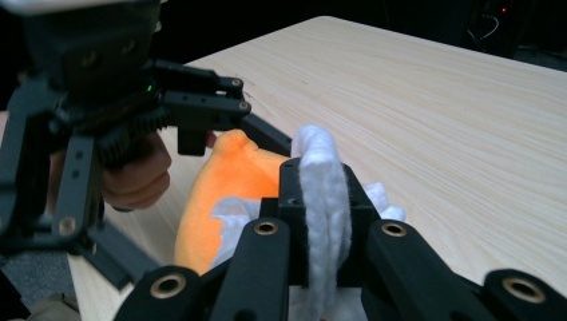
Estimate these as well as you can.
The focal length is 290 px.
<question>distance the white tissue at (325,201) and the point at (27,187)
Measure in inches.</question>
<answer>5.1 inches.</answer>
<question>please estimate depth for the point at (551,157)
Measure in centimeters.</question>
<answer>27.6 centimeters.</answer>
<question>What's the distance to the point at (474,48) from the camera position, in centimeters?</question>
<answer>146.9 centimeters.</answer>
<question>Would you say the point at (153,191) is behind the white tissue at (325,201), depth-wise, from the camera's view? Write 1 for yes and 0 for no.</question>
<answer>1</answer>
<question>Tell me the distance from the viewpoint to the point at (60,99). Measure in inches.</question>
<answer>5.3 inches.</answer>
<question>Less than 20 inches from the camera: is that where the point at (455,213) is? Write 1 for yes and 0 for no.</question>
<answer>1</answer>
